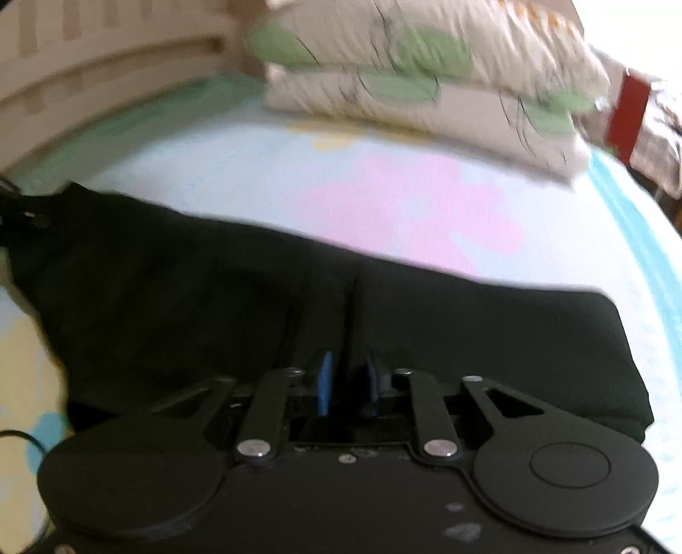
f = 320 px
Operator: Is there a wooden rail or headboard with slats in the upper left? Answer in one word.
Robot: yes
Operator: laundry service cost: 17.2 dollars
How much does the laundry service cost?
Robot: 17.2 dollars
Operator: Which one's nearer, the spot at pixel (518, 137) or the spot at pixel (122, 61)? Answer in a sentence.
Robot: From the camera's viewpoint, the closer of the spot at pixel (518, 137) and the spot at pixel (122, 61) is the spot at pixel (518, 137).
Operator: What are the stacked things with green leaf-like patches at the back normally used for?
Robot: resting your head on
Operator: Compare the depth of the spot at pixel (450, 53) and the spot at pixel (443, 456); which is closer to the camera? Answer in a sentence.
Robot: Of the spot at pixel (450, 53) and the spot at pixel (443, 456), the shallower in depth is the spot at pixel (443, 456).
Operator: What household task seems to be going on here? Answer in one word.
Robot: folding
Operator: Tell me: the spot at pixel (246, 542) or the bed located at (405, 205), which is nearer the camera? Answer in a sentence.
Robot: Of the spot at pixel (246, 542) and the bed located at (405, 205), the shallower in depth is the spot at pixel (246, 542).
